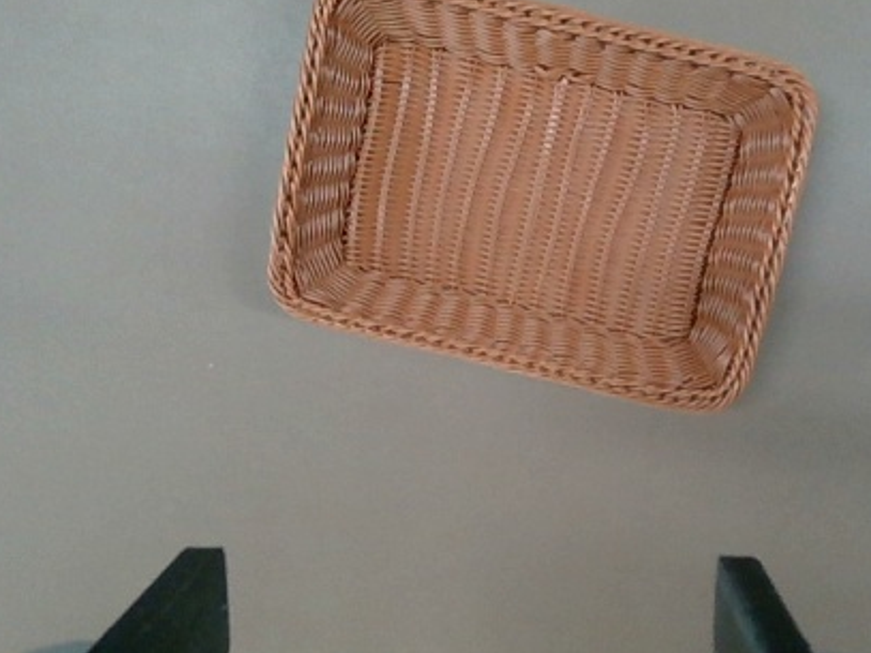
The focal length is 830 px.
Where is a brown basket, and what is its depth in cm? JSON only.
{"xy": [529, 187], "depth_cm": 61.8}
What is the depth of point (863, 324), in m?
0.63
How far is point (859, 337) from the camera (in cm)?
63.3
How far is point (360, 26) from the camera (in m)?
0.58
